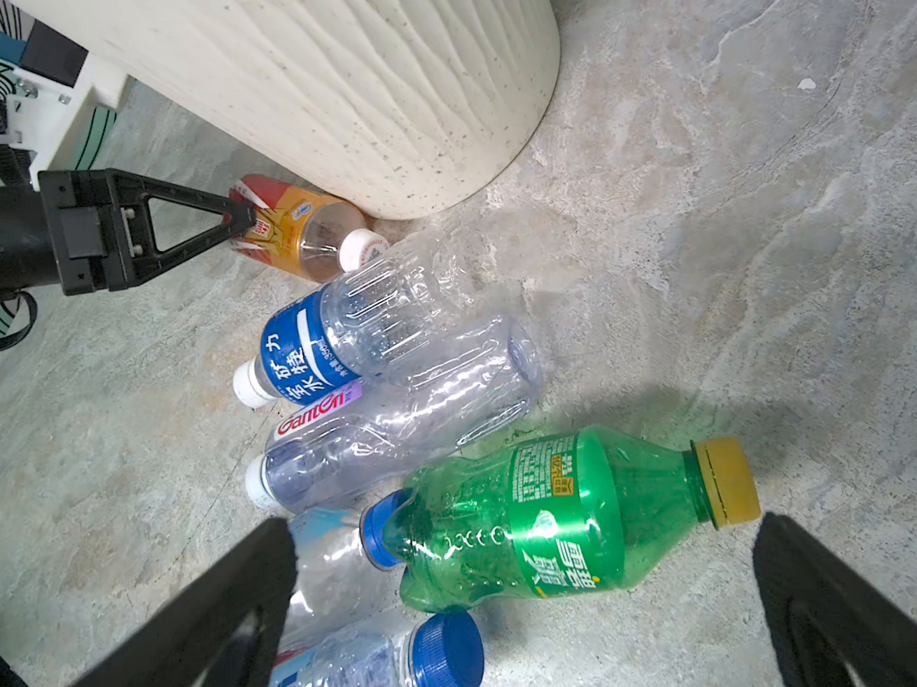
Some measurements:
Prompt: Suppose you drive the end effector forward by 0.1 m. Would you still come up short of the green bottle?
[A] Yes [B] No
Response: B

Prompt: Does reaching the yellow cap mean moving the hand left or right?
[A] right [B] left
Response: A

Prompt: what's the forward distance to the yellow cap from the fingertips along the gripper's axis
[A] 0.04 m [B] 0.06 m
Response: B

